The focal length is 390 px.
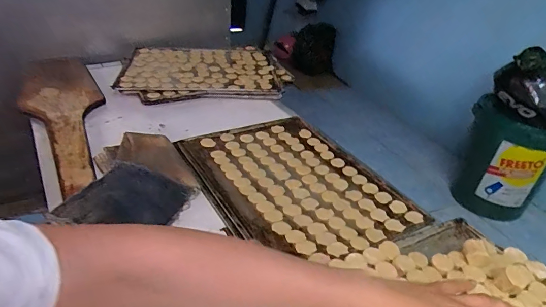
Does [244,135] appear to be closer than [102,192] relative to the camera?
No

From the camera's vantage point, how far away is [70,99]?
963mm

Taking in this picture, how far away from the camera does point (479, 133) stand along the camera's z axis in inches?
82.56

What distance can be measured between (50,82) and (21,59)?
1.148 ft

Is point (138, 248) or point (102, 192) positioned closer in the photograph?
point (138, 248)

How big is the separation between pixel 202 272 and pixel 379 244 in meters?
0.369

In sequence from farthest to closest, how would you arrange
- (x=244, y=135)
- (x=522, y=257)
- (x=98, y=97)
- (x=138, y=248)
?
1. (x=98, y=97)
2. (x=244, y=135)
3. (x=522, y=257)
4. (x=138, y=248)

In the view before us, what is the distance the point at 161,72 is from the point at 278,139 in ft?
1.458

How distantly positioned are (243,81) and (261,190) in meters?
0.478

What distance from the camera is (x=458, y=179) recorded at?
233.5 cm

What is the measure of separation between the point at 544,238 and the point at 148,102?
205.3 cm

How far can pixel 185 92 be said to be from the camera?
3.466 feet

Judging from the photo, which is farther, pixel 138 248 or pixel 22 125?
pixel 22 125

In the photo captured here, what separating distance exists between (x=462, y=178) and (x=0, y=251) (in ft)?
7.901

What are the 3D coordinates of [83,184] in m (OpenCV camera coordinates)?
(-0.348, 0.058, 0.716)

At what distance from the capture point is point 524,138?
1.871 meters

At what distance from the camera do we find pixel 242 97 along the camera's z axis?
1087 mm

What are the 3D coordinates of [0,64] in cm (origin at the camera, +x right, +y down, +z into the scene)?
(-85.4, -27.8, 122.8)

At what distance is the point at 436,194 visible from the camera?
2.415 meters

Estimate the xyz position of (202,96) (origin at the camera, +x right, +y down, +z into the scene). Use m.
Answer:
(-0.192, -0.155, 1.067)

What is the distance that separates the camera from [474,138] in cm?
218.7

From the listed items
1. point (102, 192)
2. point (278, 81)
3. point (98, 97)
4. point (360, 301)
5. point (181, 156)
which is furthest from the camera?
point (278, 81)

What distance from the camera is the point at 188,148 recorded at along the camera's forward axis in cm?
85.2
